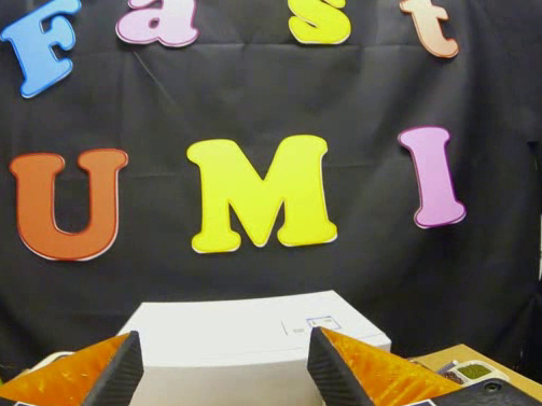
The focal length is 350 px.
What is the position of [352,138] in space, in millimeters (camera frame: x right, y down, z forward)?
(205, -179, 822)

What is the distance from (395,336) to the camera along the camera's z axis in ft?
2.613

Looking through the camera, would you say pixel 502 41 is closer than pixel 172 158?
No

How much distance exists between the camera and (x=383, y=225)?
31.65 inches

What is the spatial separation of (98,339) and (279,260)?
0.479 m

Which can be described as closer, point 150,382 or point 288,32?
point 150,382

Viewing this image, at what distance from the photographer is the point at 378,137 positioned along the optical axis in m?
0.829

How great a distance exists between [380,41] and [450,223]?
596 millimetres

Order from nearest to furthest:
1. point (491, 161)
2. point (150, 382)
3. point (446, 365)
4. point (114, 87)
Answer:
point (150, 382)
point (446, 365)
point (114, 87)
point (491, 161)

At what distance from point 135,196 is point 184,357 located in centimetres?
46.5

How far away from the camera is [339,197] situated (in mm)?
819

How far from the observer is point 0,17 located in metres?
0.617

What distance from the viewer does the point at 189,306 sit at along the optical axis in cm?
59.3

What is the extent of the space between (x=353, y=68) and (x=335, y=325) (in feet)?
2.343

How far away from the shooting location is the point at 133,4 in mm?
725

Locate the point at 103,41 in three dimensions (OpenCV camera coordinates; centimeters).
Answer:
(-41.9, -47.0, 71.5)

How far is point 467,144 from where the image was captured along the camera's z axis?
83.9 cm

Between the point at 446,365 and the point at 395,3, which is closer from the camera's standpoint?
the point at 446,365

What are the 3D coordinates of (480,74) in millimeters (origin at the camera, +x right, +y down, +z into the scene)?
(662, -432, 856)

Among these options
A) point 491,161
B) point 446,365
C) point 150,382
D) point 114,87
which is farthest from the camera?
point 491,161

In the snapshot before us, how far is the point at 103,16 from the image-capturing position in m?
0.711

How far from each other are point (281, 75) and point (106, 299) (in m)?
0.737

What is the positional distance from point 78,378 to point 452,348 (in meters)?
0.901
